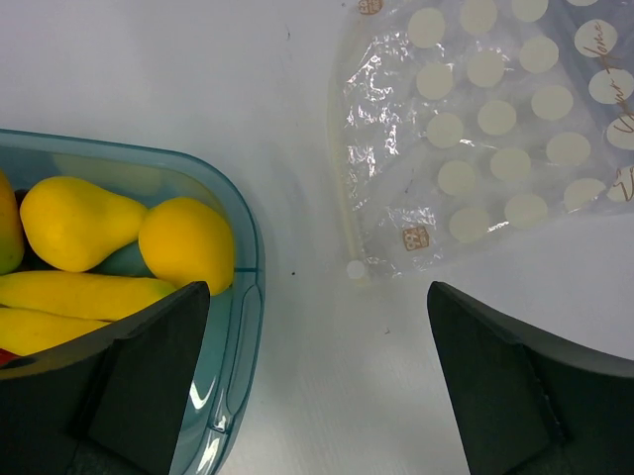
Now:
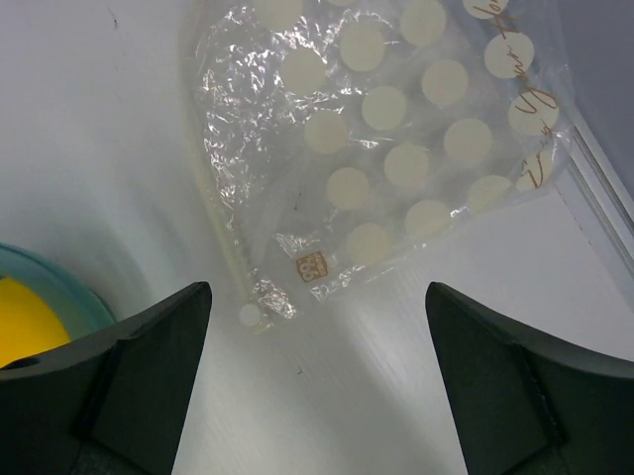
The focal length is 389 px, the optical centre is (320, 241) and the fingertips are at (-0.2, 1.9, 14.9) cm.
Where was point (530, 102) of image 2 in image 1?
[628, 124]
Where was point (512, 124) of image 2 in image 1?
[610, 139]
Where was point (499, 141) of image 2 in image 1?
[597, 152]
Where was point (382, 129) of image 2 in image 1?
[493, 133]
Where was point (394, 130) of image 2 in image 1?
[504, 135]
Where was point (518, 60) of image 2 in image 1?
[619, 91]
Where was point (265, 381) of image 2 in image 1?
[359, 331]
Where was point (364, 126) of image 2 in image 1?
[477, 129]
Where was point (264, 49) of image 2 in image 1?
[406, 62]
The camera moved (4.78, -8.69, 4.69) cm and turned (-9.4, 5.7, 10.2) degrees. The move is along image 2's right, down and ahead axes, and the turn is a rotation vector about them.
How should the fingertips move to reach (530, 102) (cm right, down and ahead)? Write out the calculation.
Same point in image 1: (628, 124)
Lens distortion: small
Without the rotation = (628, 124) rotated by (9.4, -5.7, -10.2) degrees = (559, 10)
Parallax in y = 10 − 102 = -92 px
Pixels from centre = 10 − 241 = -231 px
Depth = (focal length × move down − pixels from centre × move ahead) ÷ parallax = (389 × (-8.69) − (-231) × 4.69) ÷ (-92) = (-3380.41 − (-1083.39)) ÷ (-92) = -2297.02 ÷ (-92) = 25.0 cm
Right of the camera ≈ 13.6 cm
Down from the camera ≈ -9.1 cm
Offset = (right, down, depth) − fingertips = (13.6, -9.1, 25.0) − (-0.2, 1.9, 14.9) = (13.8, -11.0, 10.1) cm
Would the fingertips close on that exact spot? no
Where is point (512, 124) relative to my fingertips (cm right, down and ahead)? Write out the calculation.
Same point in image 1: (610, 139)
Lens distortion: small
Without the rotation = (610, 139) rotated by (9.4, -5.7, -10.2) degrees = (543, 29)
Parallax in y = 29 − 124 = -95 px
Pixels from centre = 29 − 241 = -212 px
Depth = (focal length × move down − pixels from centre × move ahead) ÷ parallax = (389 × (-8.69) − (-212) × 4.69) ÷ (-95) = (-3380.41 − (-994.28)) ÷ (-95) = -2386.13 ÷ (-95) = 25.1 cm
Right of the camera = (x − centre x) × depth ÷ focal length = (512 − 320) × 25.1 ÷ 389 = 12.4 cm
Down from the camera = (y − centre y) × depth ÷ focal length = (124 − 241) × 25.1 ÷ 389 = -7.5 cm
Offset = (right, down, depth) − fingertips = (12.4, -7.5, 25.1) − (-0.2, 1.9, 14.9) = (12.6, -9.4, 10.2) cm
Would the fingertips close on that exact spot? no
